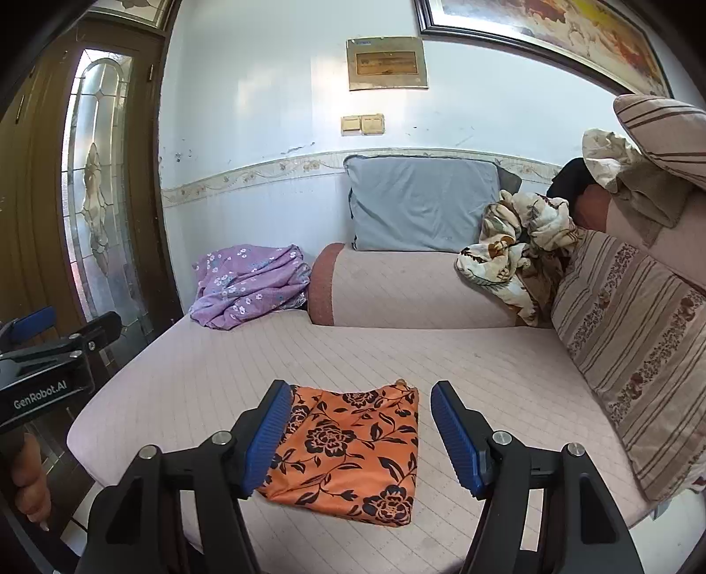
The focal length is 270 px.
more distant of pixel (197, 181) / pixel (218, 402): pixel (197, 181)
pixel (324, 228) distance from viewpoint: 44 in
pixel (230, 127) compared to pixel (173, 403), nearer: pixel (173, 403)
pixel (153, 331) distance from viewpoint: 43 in
